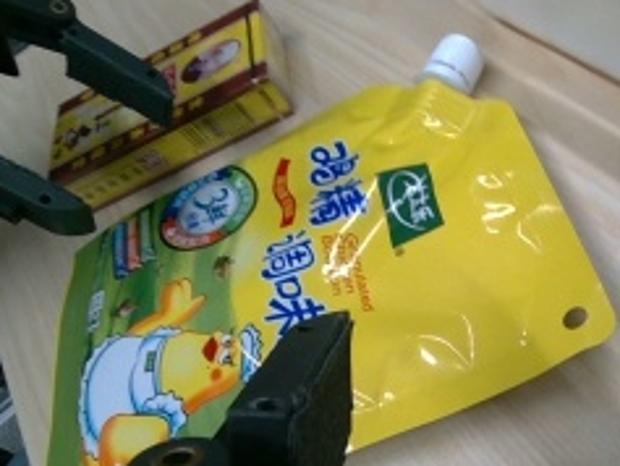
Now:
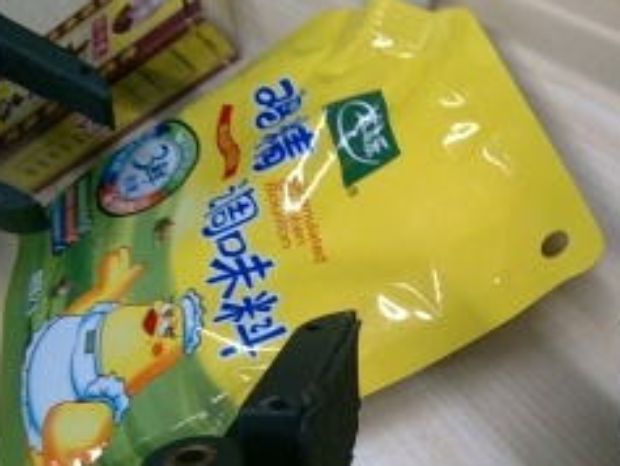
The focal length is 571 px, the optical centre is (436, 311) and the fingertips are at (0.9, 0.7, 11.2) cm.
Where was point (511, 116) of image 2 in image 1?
[540, 202]
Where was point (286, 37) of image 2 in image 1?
[340, 103]
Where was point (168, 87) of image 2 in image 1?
[227, 133]
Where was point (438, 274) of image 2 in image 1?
[473, 333]
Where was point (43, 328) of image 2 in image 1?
[103, 344]
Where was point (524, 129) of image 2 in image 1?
[552, 215]
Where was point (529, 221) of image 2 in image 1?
[553, 295]
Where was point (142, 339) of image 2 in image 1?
[202, 364]
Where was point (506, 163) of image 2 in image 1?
[535, 243]
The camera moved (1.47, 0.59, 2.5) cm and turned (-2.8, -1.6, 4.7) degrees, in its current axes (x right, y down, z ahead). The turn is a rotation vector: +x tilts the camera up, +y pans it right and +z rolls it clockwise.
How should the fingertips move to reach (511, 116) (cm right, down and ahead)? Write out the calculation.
In image 1: (540, 202)
Lens distortion: small
Corrected for the turn = (540, 202) rotated by (2.8, 1.6, -4.7) degrees = (547, 163)
Shift in y = 163 - 116 = 47 px
Pixels from centre = 163 - 311 = -148 px
Depth = (focal length · move down - pixels from centre · move ahead) / shift = (571 · 0.59 - (-148) · 2.5) / 47 = (336.89 - (-370)) / 47 = 706.89 / 47 = 15.0 cm
Right of the camera = (x - centre x) · depth / focal length = (511 - 436) · 15.0 / 571 = 2.0 cm
Down from the camera = (y - centre y) · depth / focal length = (116 - 311) · 15.0 / 571 = -5.1 cm
Offset = (right, down, depth) - fingertips = (2.0, -5.1, 15.0) - (0.9, 0.7, 11.2) = (1.1, -5.8, 3.8) cm
Between the fingers? no
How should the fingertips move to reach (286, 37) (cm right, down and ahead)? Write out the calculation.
In image 1: (340, 103)
Lens distortion: small
Corrected for the turn = (340, 103) rotated by (2.8, 1.6, -4.7) degrees = (337, 80)
Shift in x = 337 - 286 = 51 px
Pixels from centre = 337 - 436 = -99 px
Depth = (focal length · move right - pixels from centre · move ahead) / shift = (571 · 1.47 - (-99) · 2.5) / 51 = (839.37 - (-247.5)) / 51 = 1086.87 / 51 = 21.3 cm
Right of the camera = (x - centre x) · depth / focal length = (286 - 436) · 21.3 / 571 = -5.6 cm
Down from the camera = (y - centre y) · depth / focal length = (37 - 311) · 21.3 / 571 = -10.2 cm
Offset = (right, down, depth) - fingertips = (-5.6, -10.2, 21.3) - (0.9, 0.7, 11.2) = (-6.5, -10.9, 10.1) cm
Between the fingers? no
